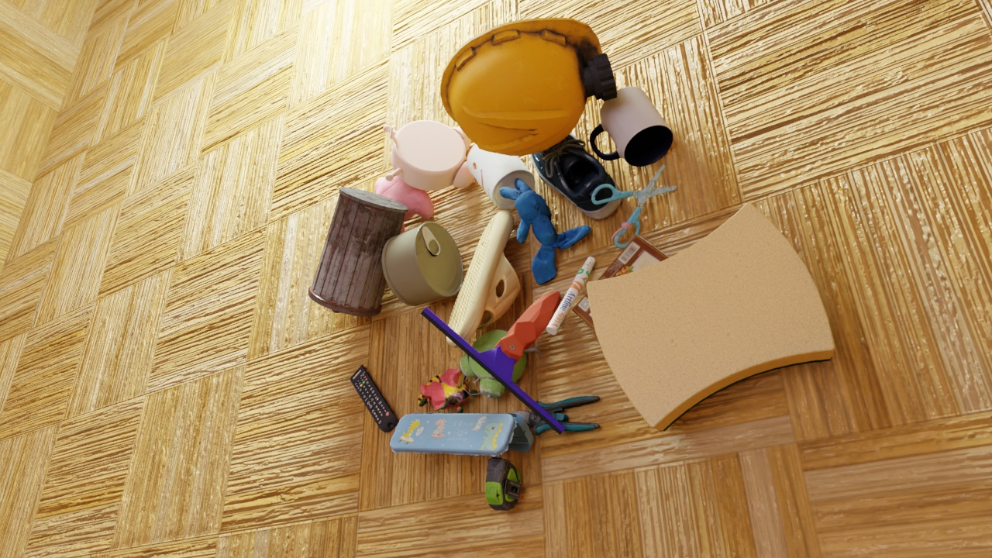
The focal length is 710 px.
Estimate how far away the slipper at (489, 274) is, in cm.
111.7
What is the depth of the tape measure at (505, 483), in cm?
96.7
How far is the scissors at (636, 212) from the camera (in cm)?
103.1
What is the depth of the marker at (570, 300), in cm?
102.8
